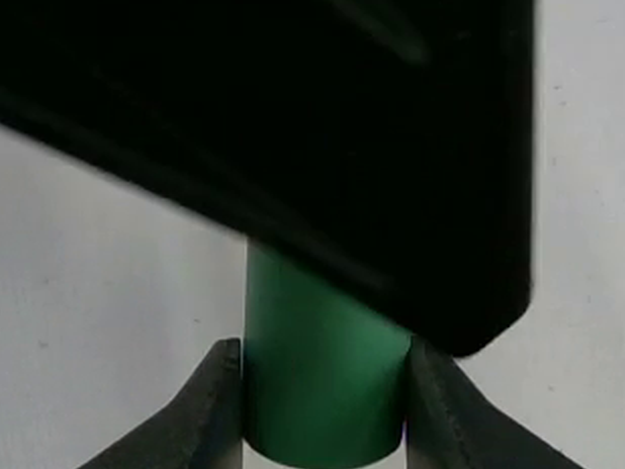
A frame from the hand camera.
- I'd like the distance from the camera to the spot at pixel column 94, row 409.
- about 28.5 cm
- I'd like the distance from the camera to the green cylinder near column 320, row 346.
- about 12.5 cm
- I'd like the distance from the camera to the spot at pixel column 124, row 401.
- about 28.7 cm
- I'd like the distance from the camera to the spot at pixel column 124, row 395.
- about 28.8 cm
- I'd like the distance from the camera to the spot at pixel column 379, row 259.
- about 8.6 cm
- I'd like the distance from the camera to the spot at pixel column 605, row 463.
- about 31.2 cm
